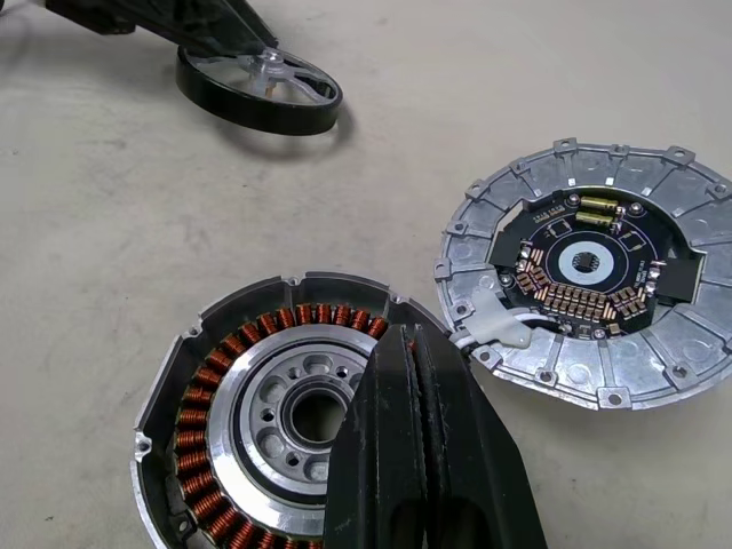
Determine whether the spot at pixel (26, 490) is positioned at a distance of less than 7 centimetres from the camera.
no

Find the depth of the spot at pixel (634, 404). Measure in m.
That's 0.09 metres.

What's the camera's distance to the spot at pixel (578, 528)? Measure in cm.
Looks like 10 centimetres.

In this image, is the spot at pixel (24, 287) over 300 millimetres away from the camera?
no

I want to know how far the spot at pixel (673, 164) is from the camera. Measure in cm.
Roughly 11 centimetres.

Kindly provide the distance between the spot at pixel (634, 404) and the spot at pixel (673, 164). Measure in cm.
About 6 centimetres apart.

